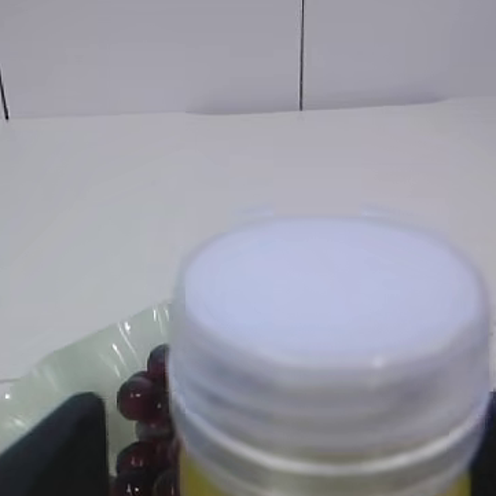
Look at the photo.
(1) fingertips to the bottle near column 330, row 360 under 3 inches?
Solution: Yes.
